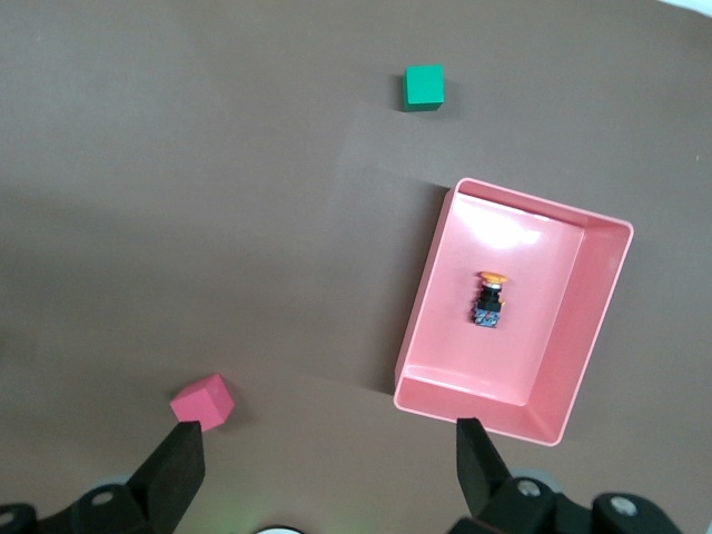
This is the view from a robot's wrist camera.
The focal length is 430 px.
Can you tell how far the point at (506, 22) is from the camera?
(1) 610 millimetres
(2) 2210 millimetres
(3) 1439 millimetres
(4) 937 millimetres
1
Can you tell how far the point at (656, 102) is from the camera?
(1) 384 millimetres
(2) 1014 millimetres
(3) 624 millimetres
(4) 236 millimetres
3
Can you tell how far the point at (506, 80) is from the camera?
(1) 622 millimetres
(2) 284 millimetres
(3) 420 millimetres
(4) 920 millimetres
1
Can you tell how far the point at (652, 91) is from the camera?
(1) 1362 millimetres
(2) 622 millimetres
2
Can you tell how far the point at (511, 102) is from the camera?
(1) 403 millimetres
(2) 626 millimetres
2
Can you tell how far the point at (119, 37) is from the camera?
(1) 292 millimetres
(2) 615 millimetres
2
